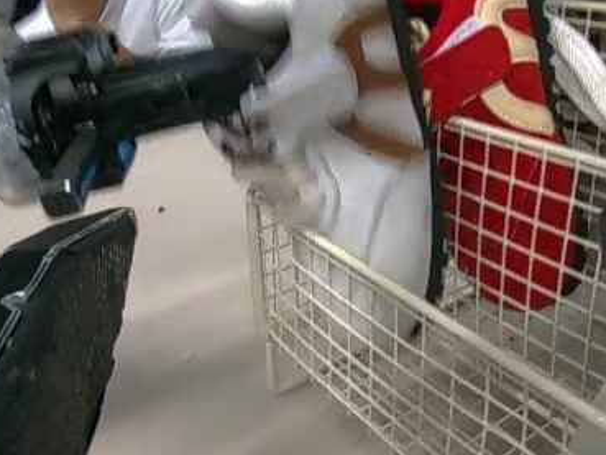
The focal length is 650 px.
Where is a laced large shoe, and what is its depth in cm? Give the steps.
Pixel: (335, 148)
Edges: (222, 144), (422, 103)
Apparent size = sqrt((422 - 222)^2 + (144 - 103)^2) = 204 px
Physical size ≈ 7.8 cm
Distance = focal length * physical size / apparent size = 650 * 7.8 / 204 = 24.9 cm
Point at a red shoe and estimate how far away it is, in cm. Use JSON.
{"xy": [485, 58], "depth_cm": 25.2}
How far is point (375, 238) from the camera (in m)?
0.252
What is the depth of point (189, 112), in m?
0.236
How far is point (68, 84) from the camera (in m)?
0.228
